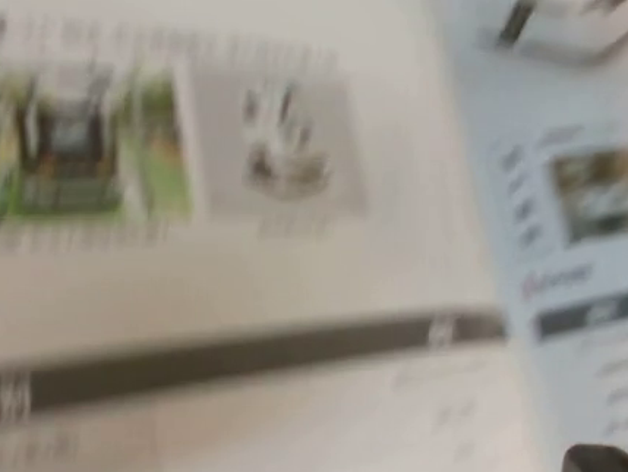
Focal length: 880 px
viewer distance to pixel column 518, row 211 (inches): 11.6
pixel column 558, row 447 / pixel column 595, row 371 distance (inches): 1.2
pixel column 535, row 69 depth estimate (inches): 12.6
